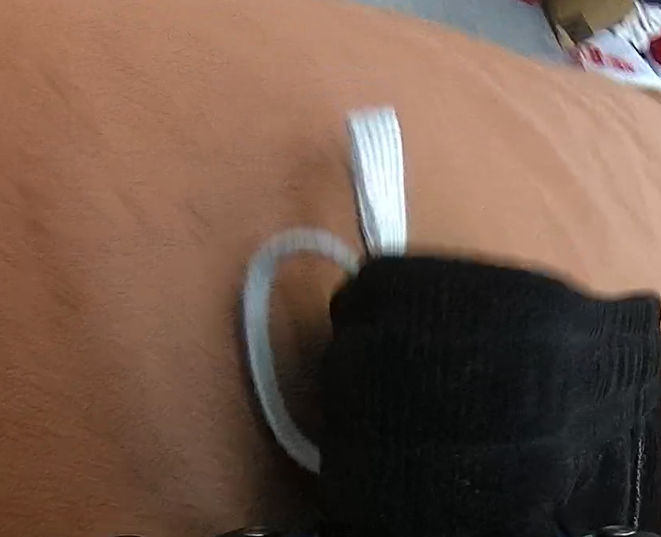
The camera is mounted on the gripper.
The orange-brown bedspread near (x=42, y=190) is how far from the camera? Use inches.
5.0

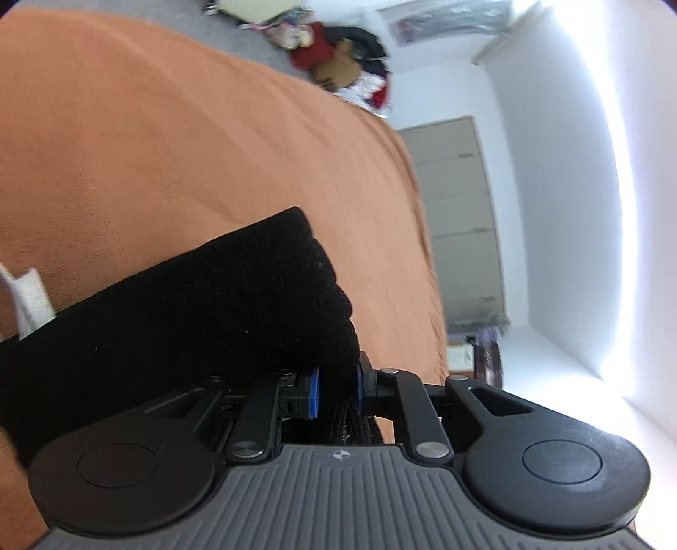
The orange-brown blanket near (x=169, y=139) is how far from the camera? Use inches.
7.3

